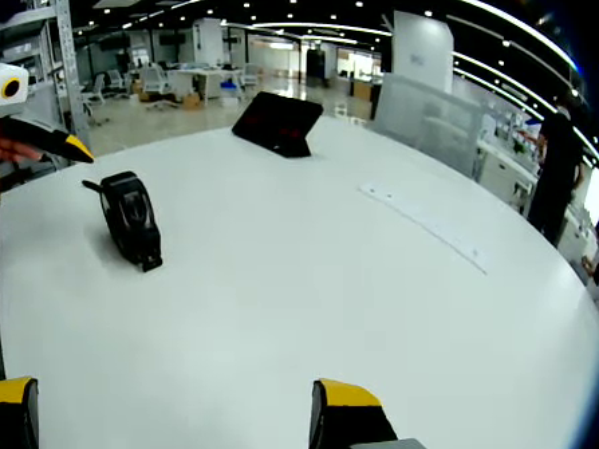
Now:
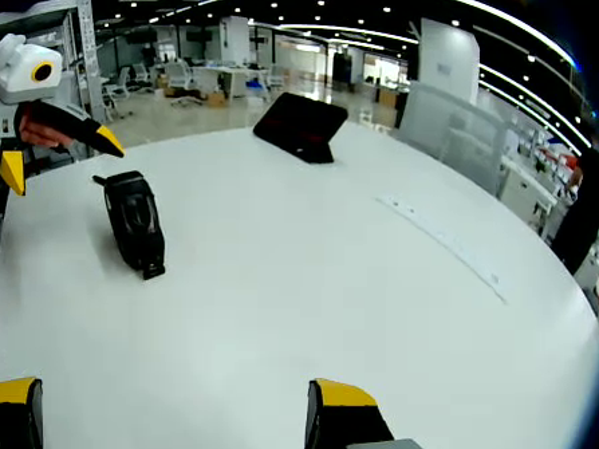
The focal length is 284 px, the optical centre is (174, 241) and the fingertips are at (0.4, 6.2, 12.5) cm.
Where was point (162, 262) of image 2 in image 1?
[159, 254]
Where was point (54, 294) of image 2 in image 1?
[57, 292]
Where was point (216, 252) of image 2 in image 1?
[208, 244]
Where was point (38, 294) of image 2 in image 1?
[38, 295]
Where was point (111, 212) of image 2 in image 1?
[108, 211]
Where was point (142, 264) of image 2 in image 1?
[141, 257]
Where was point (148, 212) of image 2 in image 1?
[144, 208]
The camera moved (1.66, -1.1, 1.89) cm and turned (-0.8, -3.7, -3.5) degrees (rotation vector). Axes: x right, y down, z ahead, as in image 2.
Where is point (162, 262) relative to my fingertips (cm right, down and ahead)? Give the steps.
Same point in image 1: (159, 254)
Lens distortion: small
Without the rotation = (159, 254) rotated by (0.8, 3.7, 3.5) degrees = (177, 250)
Disparity in x = 177 - 162 = 15 px
Pixels from centre = 177 - 174 = 3 px
Depth = (focal length * move right - pixels from centre * move ahead) / disparity = (284 * 1.66 - 3 * 1.89) / 15 = (471.44 - 5.67) / 15 = 465.77 / 15 = 31.1 cm
Right of the camera = (x - centre x) * depth / focal length = (162 - 174) * 31.1 / 284 = -1.3 cm
Down from the camera = (y - centre y) * depth / focal length = (262 - 241) * 31.1 / 284 = 2.3 cm
From the fingertips = (right, down, depth) - fingertips = (-1.3, 2.3, 31.1) - (0.4, 6.2, 12.5) = (-1.7, -3.9, 18.6) cm
Between the fingers? no
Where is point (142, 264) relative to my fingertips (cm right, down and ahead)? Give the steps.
Same point in image 1: (141, 257)
Lens distortion: small
Without the rotation = (141, 257) rotated by (0.8, 3.7, 3.5) degrees = (159, 251)
Disparity in x = 159 - 142 = 17 px
Pixels from centre = 159 - 174 = -15 px
Depth = (focal length * move right - pixels from centre * move ahead) / disparity = (284 * 1.66 - (-15) * 1.89) / 17 = (471.44 - (-28.35)) / 17 = 499.79 / 17 = 29.4 cm
Right of the camera = (x - centre x) * depth / focal length = (142 - 174) * 29.4 / 284 = -3.3 cm
Down from the camera = (y - centre y) * depth / focal length = (264 - 241) * 29.4 / 284 = 2.4 cm
From the fingertips = (right, down, depth) - fingertips = (-3.3, 2.4, 29.4) - (0.4, 6.2, 12.5) = (-3.7, -3.8, 16.9) cm
Between the fingers? no
